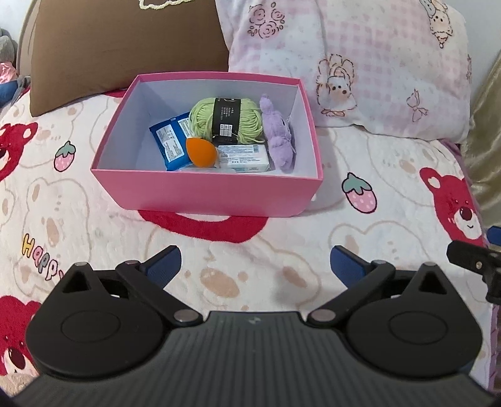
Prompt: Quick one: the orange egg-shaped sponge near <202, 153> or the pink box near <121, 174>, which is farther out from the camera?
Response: The orange egg-shaped sponge

